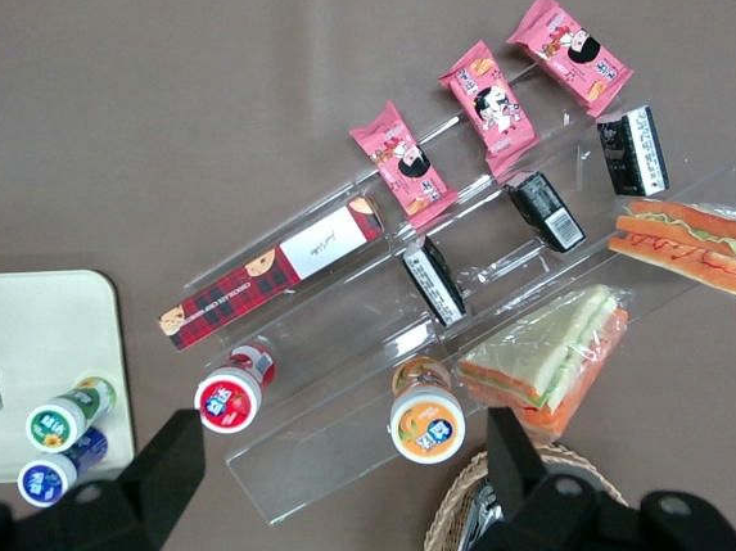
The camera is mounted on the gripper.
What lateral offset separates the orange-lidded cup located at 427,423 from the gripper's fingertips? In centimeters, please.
4.3 centimeters right.
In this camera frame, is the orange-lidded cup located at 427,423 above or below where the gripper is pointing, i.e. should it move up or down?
Down.
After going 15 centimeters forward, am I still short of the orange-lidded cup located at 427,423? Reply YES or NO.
YES.
